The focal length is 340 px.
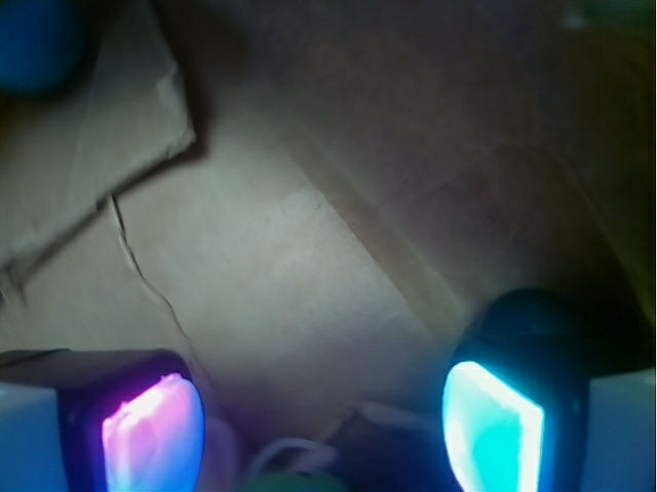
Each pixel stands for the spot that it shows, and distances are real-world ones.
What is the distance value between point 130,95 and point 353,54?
0.079 meters

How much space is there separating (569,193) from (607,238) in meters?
0.017

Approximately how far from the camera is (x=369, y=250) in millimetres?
104

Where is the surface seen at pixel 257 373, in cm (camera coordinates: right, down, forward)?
(-1.7, 3.8, 10.4)

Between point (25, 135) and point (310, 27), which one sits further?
point (25, 135)

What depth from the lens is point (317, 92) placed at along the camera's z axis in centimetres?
10.5

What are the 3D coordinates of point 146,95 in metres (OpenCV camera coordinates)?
(-0.058, -0.055, 0.116)

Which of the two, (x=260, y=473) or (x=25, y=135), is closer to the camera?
(x=260, y=473)

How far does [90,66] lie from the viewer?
12.0 cm

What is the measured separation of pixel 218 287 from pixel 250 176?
37 millimetres

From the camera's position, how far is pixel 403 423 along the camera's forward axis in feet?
0.323

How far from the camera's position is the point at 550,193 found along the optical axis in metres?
0.095

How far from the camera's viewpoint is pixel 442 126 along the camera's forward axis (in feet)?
0.327

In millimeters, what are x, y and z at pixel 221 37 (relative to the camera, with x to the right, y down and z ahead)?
(-31, -74, 113)

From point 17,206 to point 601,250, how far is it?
0.648 ft

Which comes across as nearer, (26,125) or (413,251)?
(413,251)

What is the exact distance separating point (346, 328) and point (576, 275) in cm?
6.8

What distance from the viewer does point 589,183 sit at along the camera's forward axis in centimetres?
9.2

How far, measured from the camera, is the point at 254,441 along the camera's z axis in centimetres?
10.3

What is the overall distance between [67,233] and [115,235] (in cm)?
1.9

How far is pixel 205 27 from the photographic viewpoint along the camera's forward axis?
114mm
